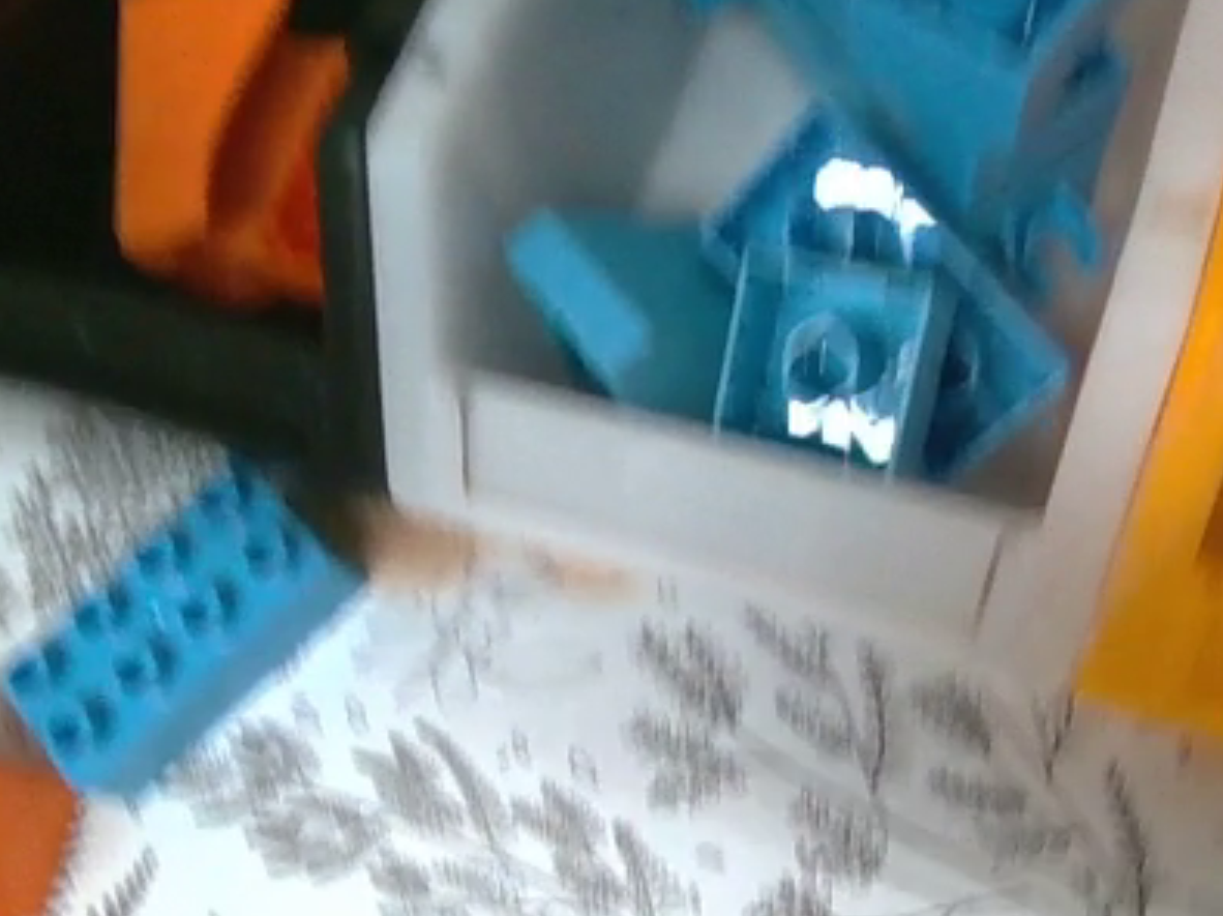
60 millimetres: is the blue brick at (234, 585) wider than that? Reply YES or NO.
NO
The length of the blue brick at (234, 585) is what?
62 millimetres
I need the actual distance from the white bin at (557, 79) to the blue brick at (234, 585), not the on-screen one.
109 millimetres
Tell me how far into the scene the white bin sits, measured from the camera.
207 millimetres
